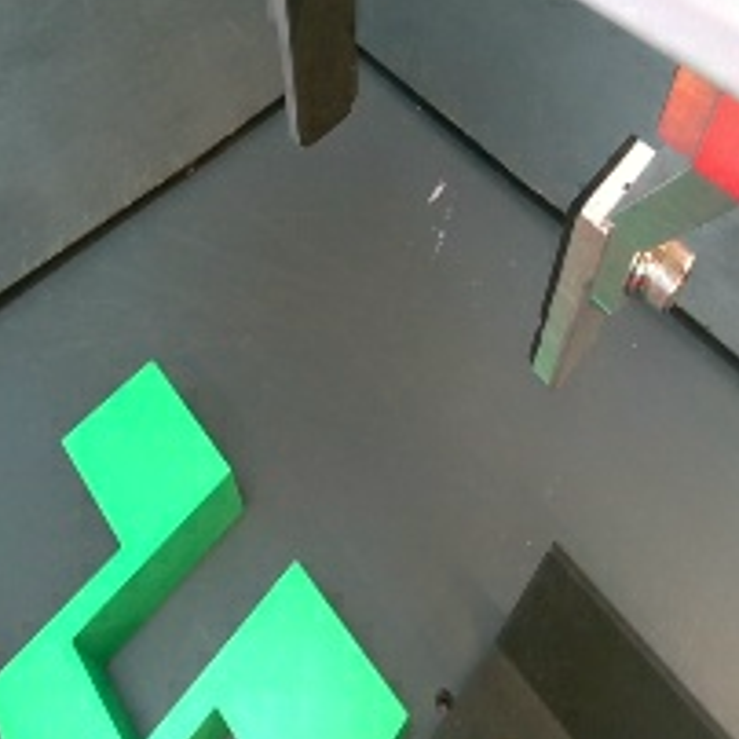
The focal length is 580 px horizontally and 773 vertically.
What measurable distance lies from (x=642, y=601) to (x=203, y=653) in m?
0.186

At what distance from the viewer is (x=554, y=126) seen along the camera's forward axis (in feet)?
1.110

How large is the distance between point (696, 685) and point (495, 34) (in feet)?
0.953

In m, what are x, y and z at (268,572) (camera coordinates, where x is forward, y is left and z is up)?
(0.254, 0.043, -0.066)

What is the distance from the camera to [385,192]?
35.4 cm

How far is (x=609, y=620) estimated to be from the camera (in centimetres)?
20.6

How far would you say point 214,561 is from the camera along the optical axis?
25.6cm

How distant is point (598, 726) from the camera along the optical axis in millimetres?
211

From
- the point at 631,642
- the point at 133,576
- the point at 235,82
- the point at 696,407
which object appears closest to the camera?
the point at 631,642

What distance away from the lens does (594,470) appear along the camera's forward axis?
27.3cm

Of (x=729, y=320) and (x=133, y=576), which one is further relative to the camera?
(x=729, y=320)

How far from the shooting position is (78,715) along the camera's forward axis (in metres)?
0.203

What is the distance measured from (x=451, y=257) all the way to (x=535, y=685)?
0.583 feet

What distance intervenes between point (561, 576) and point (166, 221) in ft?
0.865

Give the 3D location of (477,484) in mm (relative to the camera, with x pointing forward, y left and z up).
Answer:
(271, -51, -40)

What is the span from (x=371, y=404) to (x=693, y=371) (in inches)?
6.75

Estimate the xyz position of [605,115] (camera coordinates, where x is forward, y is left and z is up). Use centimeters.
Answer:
(32.2, -13.7, 11.1)

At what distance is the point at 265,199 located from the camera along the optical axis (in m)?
0.352

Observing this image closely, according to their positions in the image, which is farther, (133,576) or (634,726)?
(133,576)

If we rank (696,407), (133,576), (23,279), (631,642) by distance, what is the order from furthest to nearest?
(23,279) → (696,407) → (133,576) → (631,642)

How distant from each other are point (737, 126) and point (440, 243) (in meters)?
0.251

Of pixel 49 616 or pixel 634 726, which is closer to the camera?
pixel 634 726

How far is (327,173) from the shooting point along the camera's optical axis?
0.362 meters
